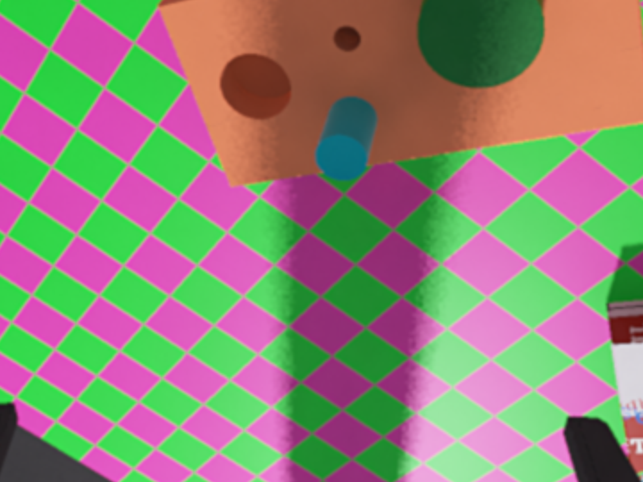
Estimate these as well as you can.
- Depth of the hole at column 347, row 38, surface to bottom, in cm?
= 1.0
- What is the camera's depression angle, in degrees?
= 51
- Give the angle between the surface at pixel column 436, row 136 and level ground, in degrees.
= 0
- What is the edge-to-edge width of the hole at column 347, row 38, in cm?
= 0.7
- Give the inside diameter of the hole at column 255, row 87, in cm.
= 2.1
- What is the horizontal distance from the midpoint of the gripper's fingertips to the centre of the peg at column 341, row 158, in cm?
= 0.7
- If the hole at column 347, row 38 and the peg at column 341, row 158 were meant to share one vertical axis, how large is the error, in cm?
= 2.4
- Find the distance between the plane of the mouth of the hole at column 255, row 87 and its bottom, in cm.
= 1.3
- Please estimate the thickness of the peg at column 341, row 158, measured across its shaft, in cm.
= 1.4
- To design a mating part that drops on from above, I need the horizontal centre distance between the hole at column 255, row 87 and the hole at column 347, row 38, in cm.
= 3.1
